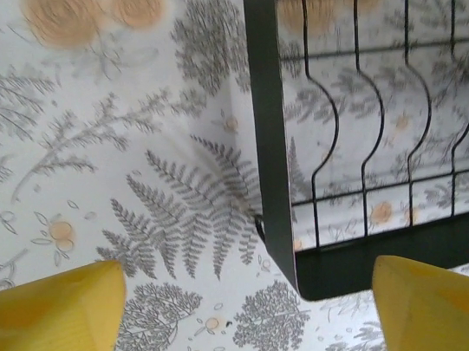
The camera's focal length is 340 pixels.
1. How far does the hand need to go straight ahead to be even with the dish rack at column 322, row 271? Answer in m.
Roughly 0.083 m.
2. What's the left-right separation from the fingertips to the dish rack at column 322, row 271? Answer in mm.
My estimate is 48 mm to the right.
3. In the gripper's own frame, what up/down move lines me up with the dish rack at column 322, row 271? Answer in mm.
Shift 84 mm down.
